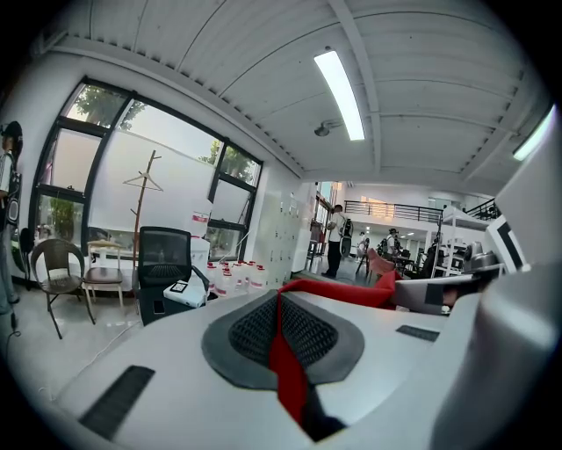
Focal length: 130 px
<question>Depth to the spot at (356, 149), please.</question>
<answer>It's 6.5 feet away.</answer>
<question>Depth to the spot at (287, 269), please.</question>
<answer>It's 8.8 feet away.</answer>
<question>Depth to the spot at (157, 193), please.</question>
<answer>It's 4.5 feet away.</answer>
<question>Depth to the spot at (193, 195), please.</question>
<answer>It's 5.8 feet away.</answer>
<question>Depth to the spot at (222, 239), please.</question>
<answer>It's 7.7 feet away.</answer>
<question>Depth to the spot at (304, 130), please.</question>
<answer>It's 6.1 feet away.</answer>
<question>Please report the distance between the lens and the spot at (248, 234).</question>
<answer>That's 8.5 feet.</answer>
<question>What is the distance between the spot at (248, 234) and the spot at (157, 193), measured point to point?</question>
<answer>Somewhere around 5.5 feet.</answer>
